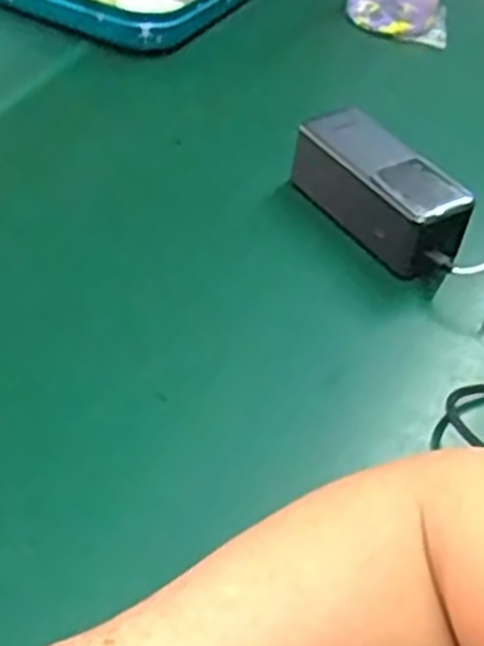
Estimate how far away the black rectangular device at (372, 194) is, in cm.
61.9
